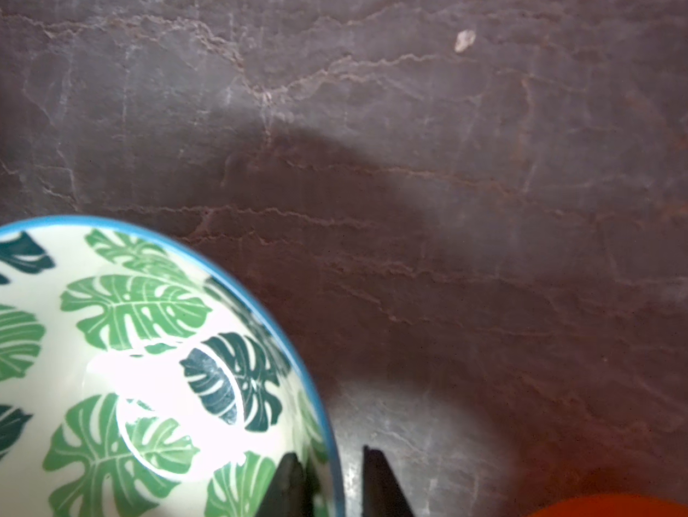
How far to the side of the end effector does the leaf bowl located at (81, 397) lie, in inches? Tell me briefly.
Measured left/right from the fingertips, the leaf bowl located at (81, 397) sits 3.4 inches left.

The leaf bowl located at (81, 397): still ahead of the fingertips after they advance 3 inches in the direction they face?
no

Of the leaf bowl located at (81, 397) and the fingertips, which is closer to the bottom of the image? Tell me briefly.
The fingertips are closer to the bottom edge than the leaf bowl located at (81, 397).

